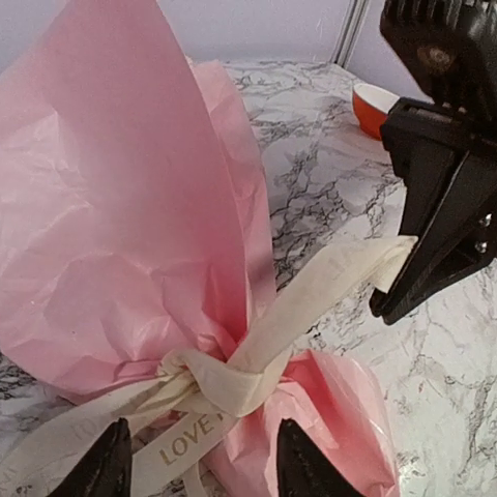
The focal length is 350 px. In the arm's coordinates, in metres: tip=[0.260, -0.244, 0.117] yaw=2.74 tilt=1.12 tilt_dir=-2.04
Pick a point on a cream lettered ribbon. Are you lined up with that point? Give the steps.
Cream lettered ribbon: at (212, 392)
Where the gripper would land if lowered vertically: (181, 460)
Error right in the image ~ 0.010 m
Error up in the image ~ 0.027 m
Image right, in the arm's axes = (cos(yaw), sin(yaw)) = (cos(2.74), sin(2.74)) = (-0.920, 0.391)
Image up, in the arm's axes = (-sin(yaw), cos(yaw)) = (-0.391, -0.920)
Move = error right * image right + error up * image up = 0.010 * (-0.920, 0.391) + 0.027 * (-0.391, -0.920) = (-0.020, -0.021) m
Goal = tip + move = (0.260, -0.244) + (-0.020, -0.021) = (0.240, -0.265) m
Length of the move = sqrt((-0.020)**2 + (-0.021)**2) = 0.029 m
Lined up (within 0.02 m)? 0.029 >= 0.02, so no
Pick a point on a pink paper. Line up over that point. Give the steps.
Pink paper: at (97, 197)
Where the gripper would land if lowered vertically: (181, 460)
Error right in the image ~ -0.054 m
Error up in the image ~ 0.125 m
Image right, in the arm's axes = (cos(yaw), sin(yaw)) = (cos(2.74), sin(2.74)) = (-0.920, 0.391)
Image up, in the arm's axes = (-sin(yaw), cos(yaw)) = (-0.391, -0.920)
Move = error right * image right + error up * image up = -0.054 * (-0.920, 0.391) + 0.125 * (-0.391, -0.920) = (0.001, -0.136) m
Goal = tip + move = (0.260, -0.244) + (0.001, -0.136) = (0.261, -0.380) m
Length of the move = sqrt(0.001**2 + (-0.136)**2) = 0.136 m
Already lined up (within 0.02 m)? 0.136 >= 0.02, so no
